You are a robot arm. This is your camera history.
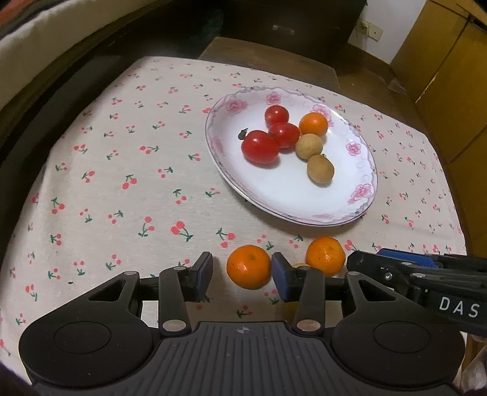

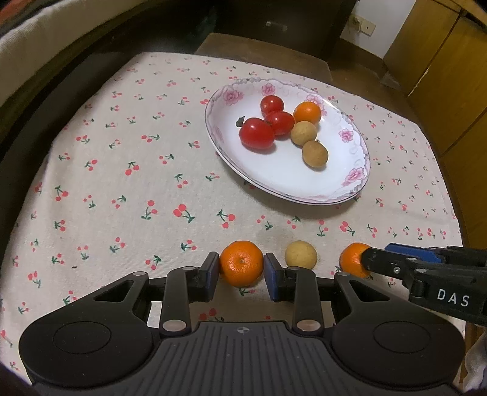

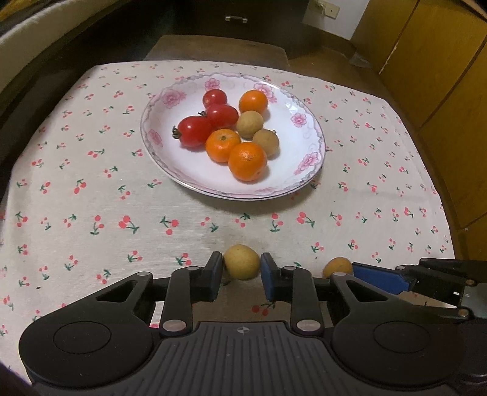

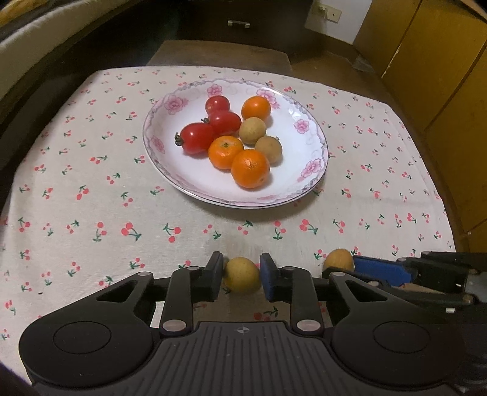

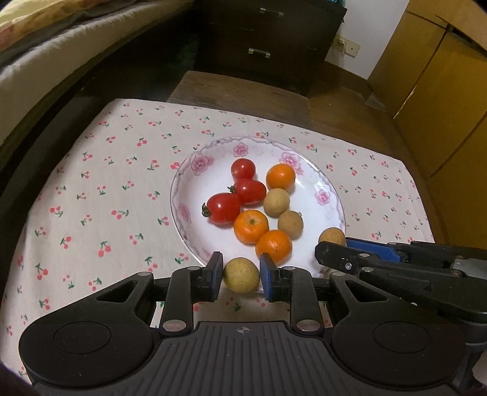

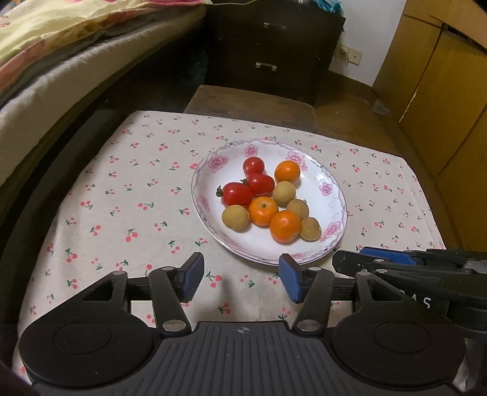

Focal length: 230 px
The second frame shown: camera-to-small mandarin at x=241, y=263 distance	0.146m
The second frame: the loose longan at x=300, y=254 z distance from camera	0.173m
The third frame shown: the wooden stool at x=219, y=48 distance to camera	0.369m
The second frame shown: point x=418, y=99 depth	0.749m
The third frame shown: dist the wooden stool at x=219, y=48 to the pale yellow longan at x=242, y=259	0.409m
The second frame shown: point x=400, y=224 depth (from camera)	0.234m
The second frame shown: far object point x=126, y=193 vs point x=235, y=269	point x=126, y=193
